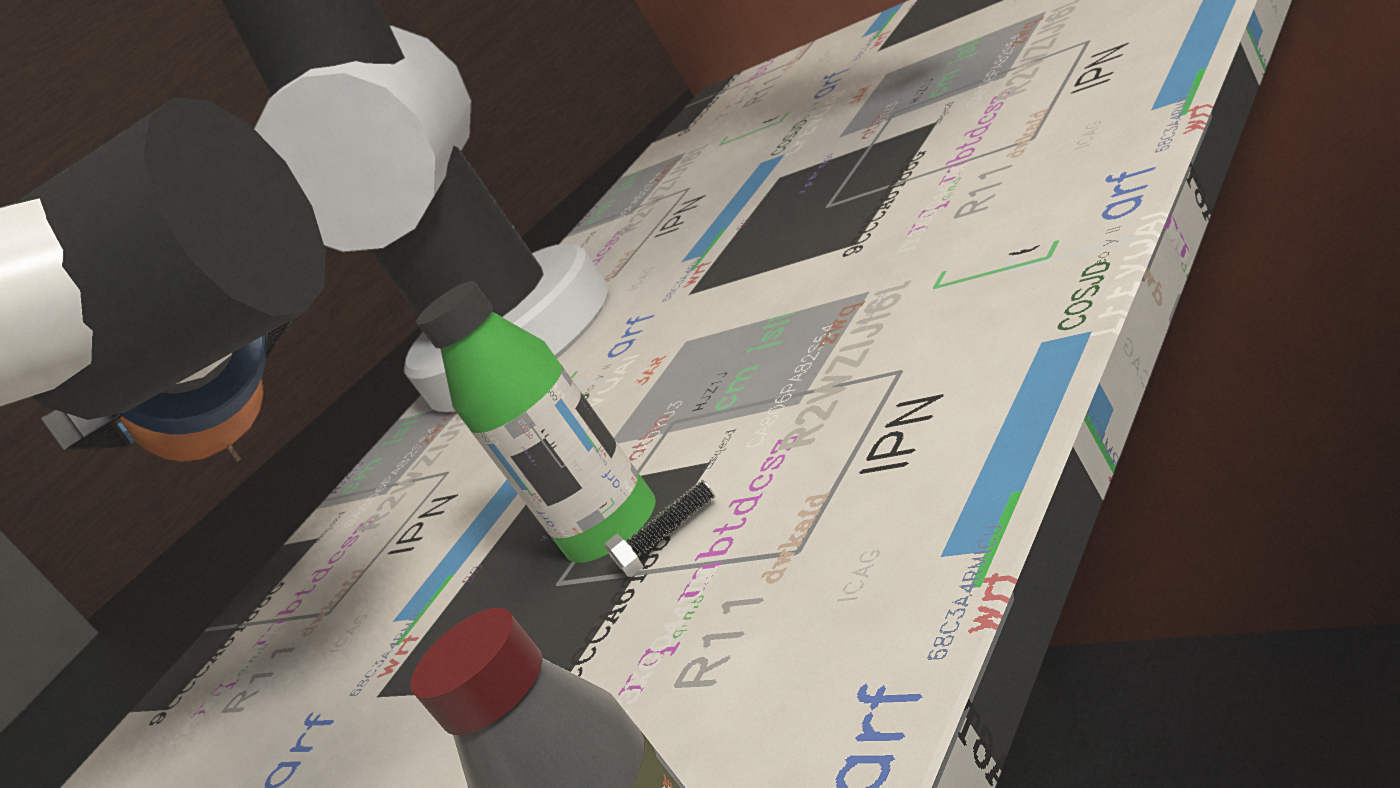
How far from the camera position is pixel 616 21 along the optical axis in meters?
4.526

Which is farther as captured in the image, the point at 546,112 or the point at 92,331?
the point at 546,112

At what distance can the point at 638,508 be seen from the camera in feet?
2.065

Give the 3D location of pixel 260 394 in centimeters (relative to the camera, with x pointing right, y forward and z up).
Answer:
(-24.3, 78.8, 0.0)

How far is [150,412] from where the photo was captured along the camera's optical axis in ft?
2.022

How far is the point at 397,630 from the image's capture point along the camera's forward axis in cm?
68.2

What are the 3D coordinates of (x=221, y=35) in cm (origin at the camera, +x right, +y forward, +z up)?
(-126.6, 376.5, 94.9)

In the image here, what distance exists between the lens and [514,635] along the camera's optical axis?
1.125ft

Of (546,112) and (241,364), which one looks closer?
(241,364)

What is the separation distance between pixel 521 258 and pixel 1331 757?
827 mm

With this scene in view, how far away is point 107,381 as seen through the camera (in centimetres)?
49.6

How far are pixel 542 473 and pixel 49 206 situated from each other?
222 mm

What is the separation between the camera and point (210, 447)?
30.33 inches

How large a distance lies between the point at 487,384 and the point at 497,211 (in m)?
0.324

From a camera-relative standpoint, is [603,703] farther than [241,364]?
No

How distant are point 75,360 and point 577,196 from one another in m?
3.895

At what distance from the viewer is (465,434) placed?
859 millimetres
